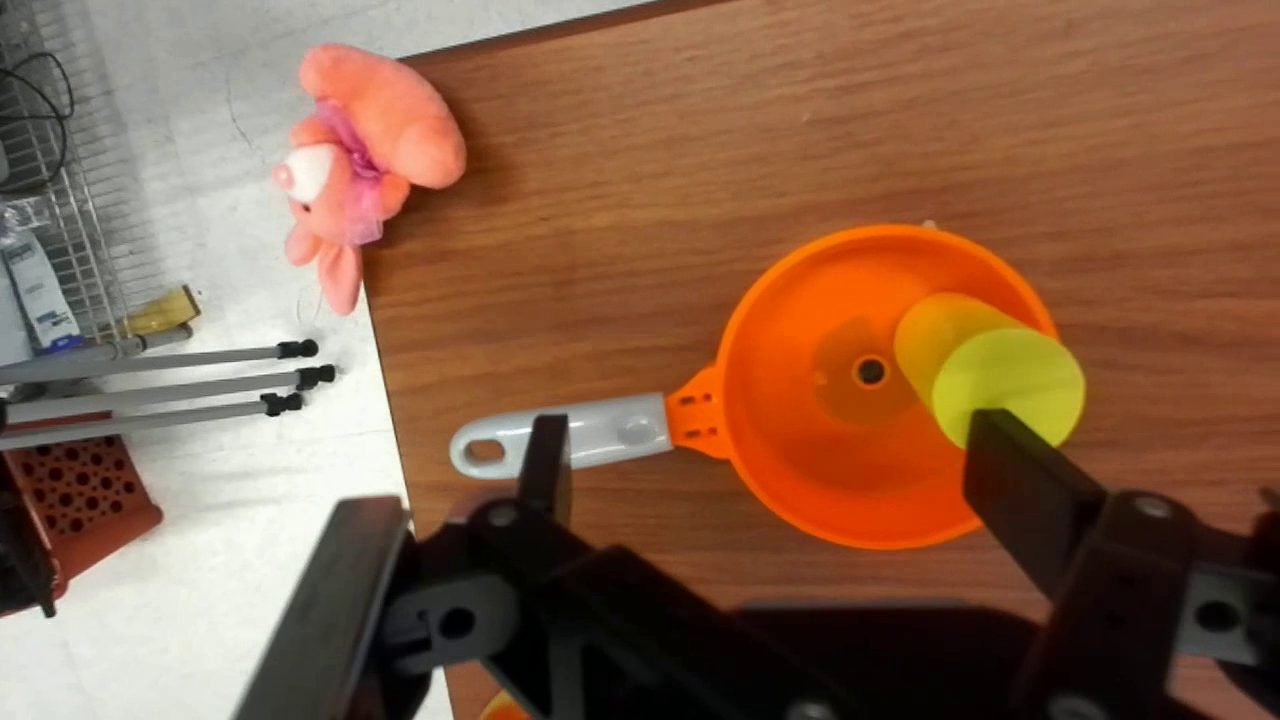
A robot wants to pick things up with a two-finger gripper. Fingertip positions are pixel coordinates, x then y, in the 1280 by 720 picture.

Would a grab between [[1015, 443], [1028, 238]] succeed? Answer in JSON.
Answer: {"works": true}

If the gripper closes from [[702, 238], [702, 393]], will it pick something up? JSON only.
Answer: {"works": false, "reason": "finger_hits_object"}

